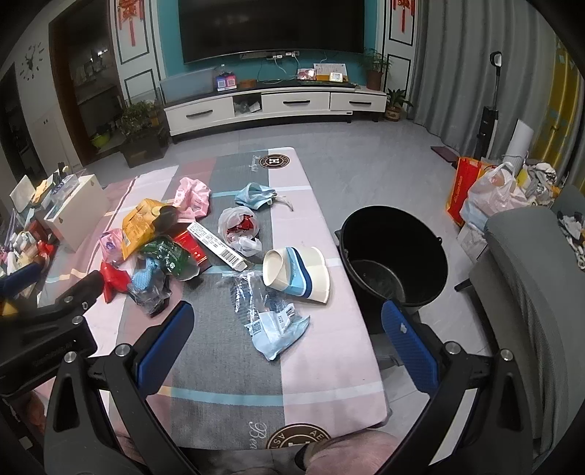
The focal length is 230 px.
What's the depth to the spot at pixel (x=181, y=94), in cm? The camera is 145.7 cm from the spot at pixel (x=181, y=94).
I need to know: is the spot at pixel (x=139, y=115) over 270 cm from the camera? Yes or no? No
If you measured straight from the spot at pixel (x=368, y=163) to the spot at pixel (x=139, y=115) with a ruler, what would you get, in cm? Looks like 195.9 cm.
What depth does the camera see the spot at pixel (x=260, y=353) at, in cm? 26.9 cm or so.
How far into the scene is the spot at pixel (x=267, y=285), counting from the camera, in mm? Maybe 297 mm.
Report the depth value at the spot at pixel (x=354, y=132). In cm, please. It's about 173.1 cm away.
